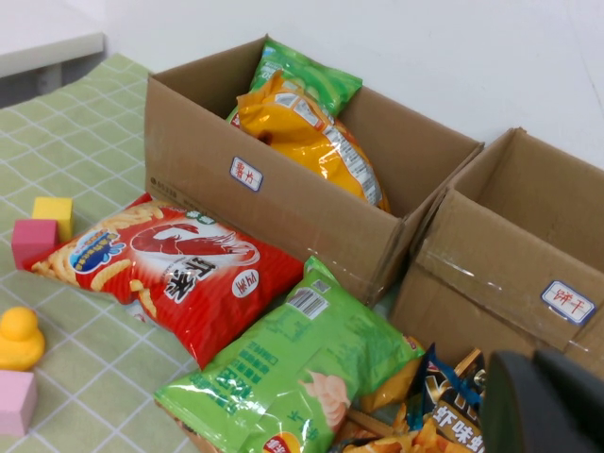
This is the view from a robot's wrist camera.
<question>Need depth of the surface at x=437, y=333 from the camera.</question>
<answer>57.8 cm, roughly.</answer>
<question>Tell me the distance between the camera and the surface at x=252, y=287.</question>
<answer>Around 50.8 cm.</answer>
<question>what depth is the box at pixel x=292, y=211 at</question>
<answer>It's 56.6 cm away.</answer>
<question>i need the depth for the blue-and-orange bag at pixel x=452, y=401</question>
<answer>It's about 49.5 cm away.</answer>
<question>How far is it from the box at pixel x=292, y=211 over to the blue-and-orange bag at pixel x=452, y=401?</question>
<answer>Estimated: 22.8 cm.</answer>
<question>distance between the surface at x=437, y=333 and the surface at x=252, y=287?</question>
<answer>That's roughly 20.0 cm.</answer>
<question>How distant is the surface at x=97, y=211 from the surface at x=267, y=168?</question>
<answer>That's roughly 20.6 cm.</answer>
